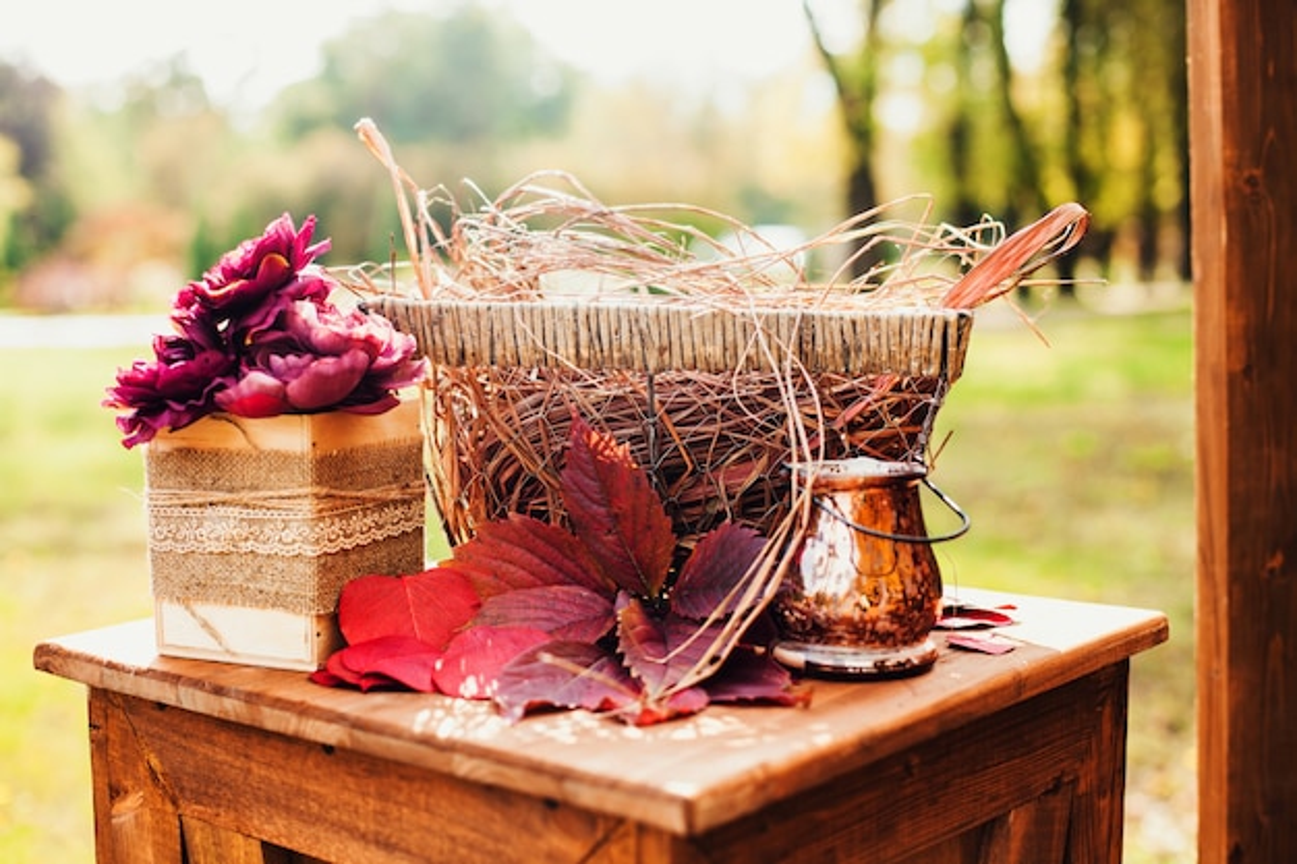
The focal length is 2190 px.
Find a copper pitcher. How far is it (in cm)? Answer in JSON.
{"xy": [862, 572], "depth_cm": 99.3}
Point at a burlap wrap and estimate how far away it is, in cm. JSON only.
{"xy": [282, 523], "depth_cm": 103.6}
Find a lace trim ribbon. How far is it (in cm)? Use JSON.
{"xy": [282, 521], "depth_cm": 103.6}
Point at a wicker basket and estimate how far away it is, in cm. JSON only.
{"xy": [668, 396], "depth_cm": 111.4}
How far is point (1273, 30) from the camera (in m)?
1.062
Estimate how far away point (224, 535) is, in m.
1.048
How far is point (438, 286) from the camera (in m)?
1.163
